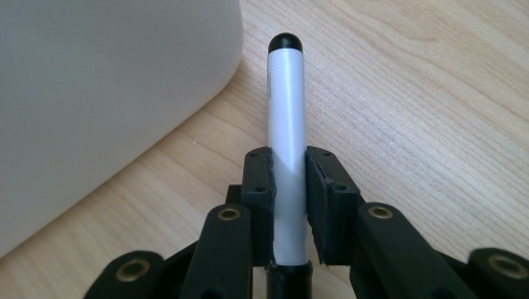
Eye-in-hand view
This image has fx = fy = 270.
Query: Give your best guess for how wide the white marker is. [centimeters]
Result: 1.2 centimeters
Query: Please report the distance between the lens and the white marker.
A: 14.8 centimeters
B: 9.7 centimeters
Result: B: 9.7 centimeters
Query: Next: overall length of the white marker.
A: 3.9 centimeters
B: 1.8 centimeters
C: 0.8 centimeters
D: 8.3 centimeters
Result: D: 8.3 centimeters
